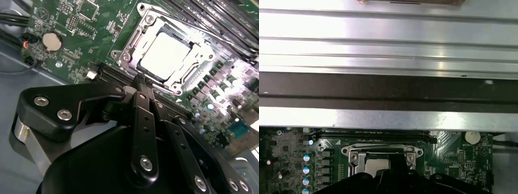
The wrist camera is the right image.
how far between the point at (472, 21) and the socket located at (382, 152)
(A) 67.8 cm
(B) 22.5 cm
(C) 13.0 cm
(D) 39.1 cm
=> B
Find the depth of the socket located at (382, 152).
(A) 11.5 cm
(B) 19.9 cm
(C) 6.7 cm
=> B
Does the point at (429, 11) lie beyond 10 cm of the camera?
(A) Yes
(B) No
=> A
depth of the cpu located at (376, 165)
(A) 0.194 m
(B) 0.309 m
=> A
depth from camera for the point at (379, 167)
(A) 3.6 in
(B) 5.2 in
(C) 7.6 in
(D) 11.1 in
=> C
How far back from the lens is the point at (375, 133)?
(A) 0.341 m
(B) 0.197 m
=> B
